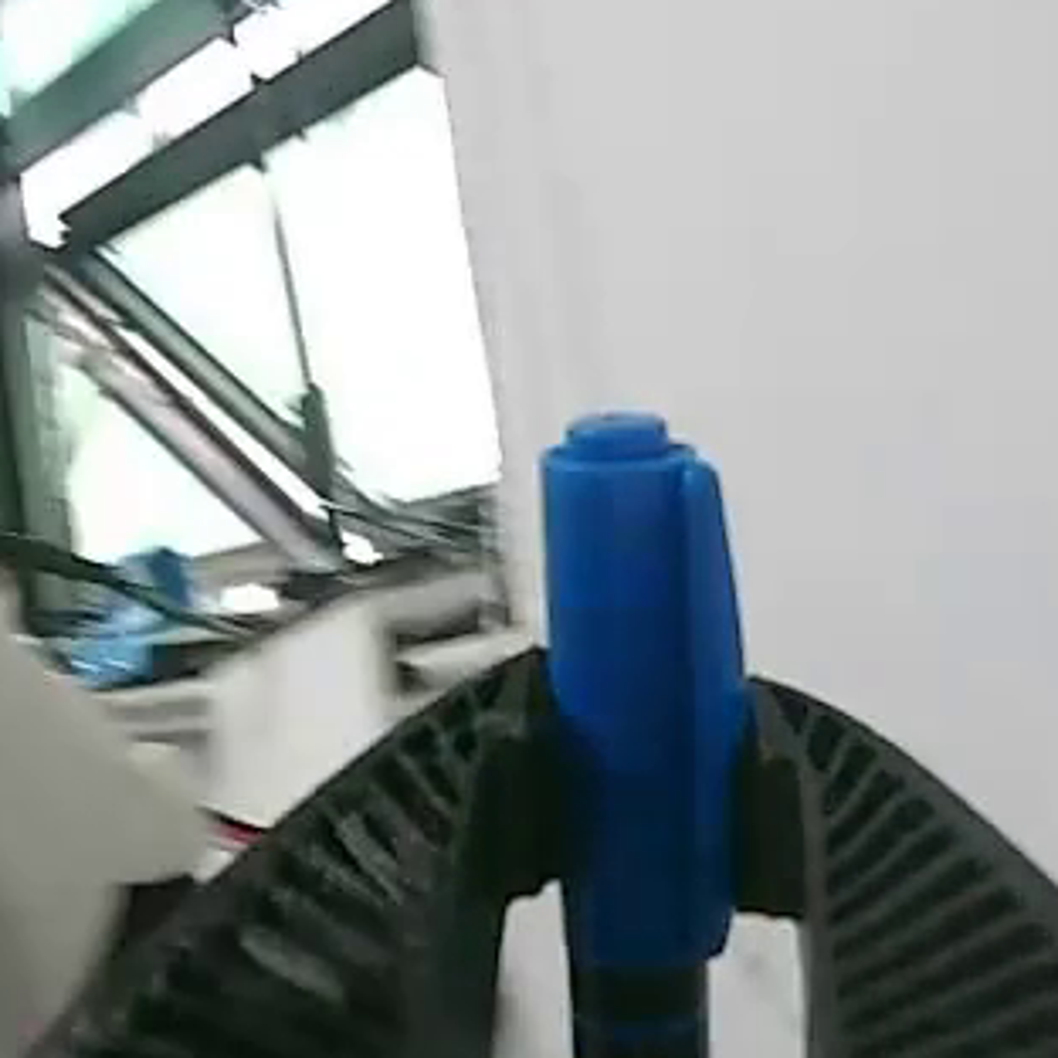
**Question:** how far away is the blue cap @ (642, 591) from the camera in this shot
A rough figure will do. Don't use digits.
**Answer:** Five inches

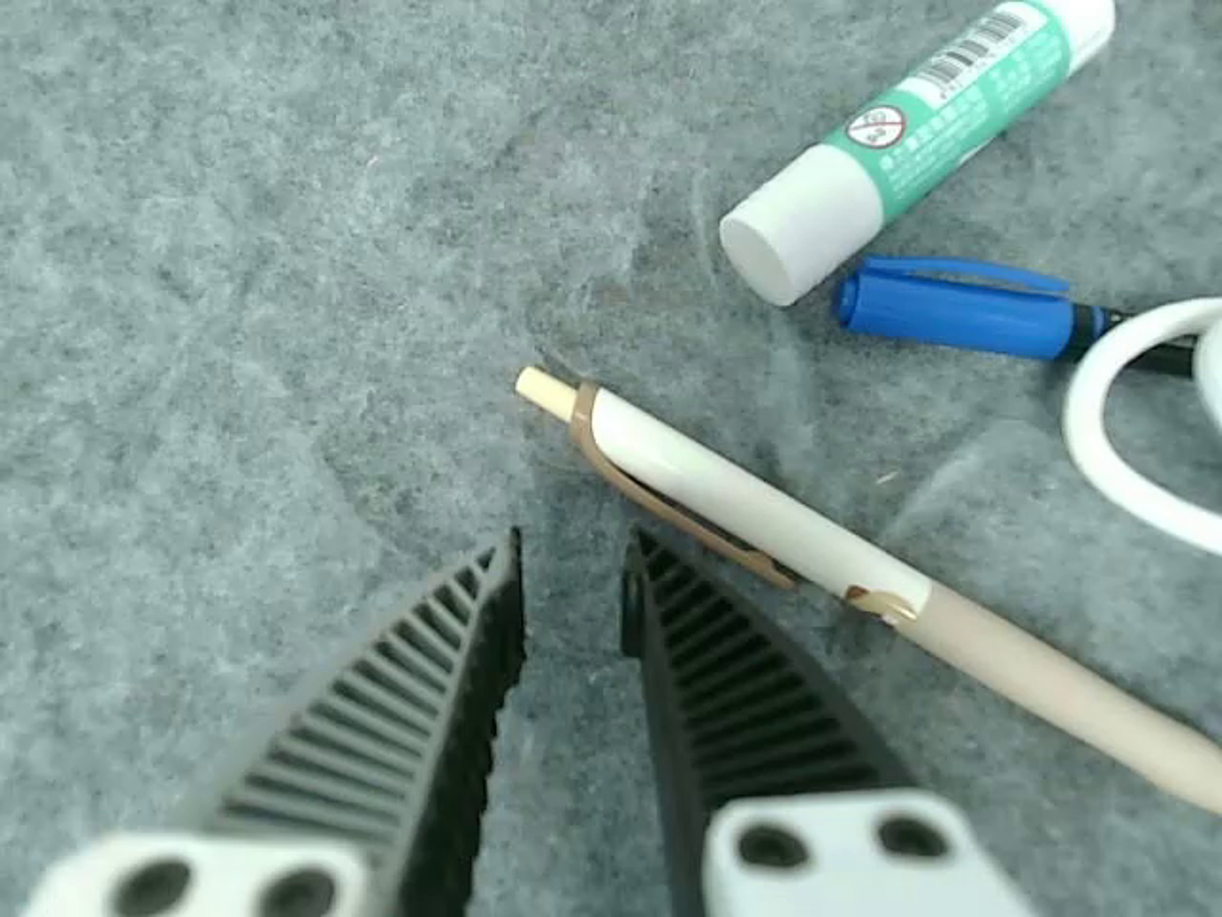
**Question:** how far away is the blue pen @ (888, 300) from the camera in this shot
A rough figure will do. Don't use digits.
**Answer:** Six inches

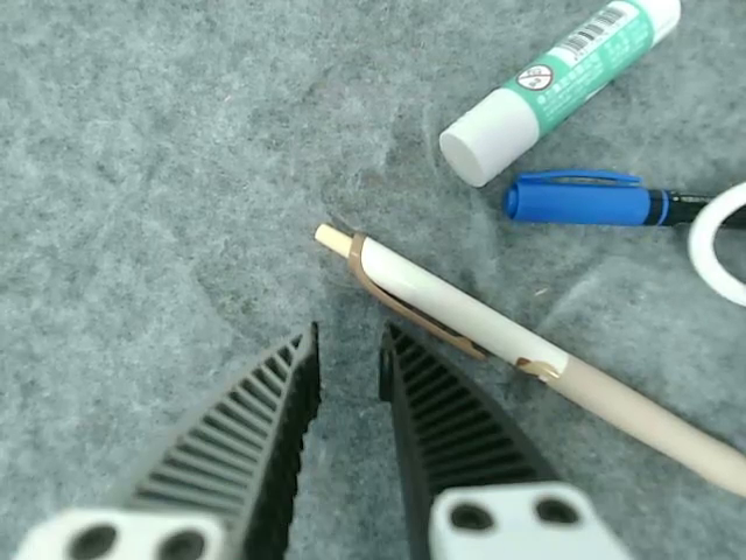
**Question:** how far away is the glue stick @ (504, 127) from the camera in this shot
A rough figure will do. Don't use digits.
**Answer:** Six inches

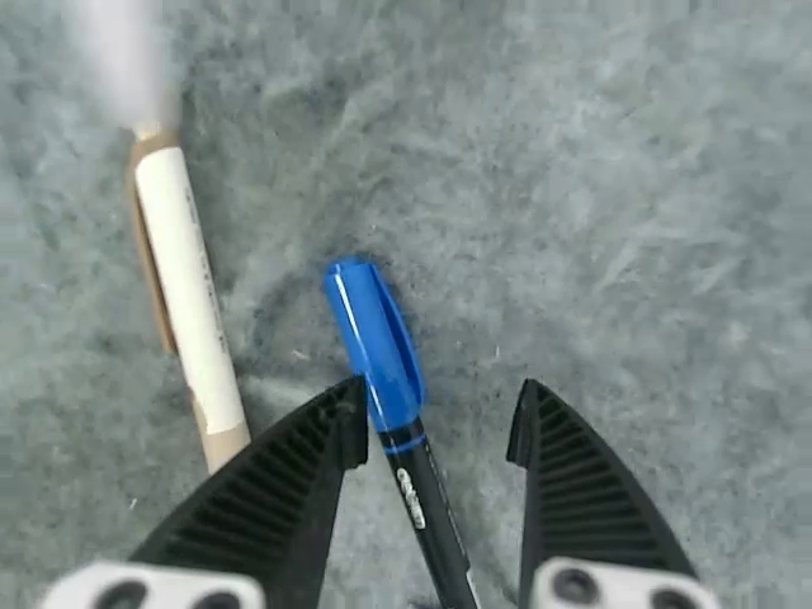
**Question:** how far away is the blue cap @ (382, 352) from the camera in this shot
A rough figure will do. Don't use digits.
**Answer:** Five inches

